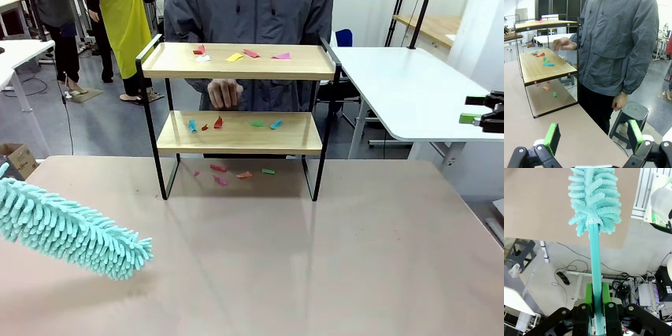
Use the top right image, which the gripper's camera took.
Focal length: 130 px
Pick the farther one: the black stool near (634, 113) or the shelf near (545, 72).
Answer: The black stool.
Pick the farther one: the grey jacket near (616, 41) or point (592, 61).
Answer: Point (592, 61).
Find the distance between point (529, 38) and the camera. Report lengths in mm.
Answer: About 5482mm.
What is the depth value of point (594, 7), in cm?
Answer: About 56.6cm.
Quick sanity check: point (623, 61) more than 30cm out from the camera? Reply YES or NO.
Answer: YES.
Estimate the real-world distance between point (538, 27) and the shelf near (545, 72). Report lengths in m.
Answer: About 0.184m.
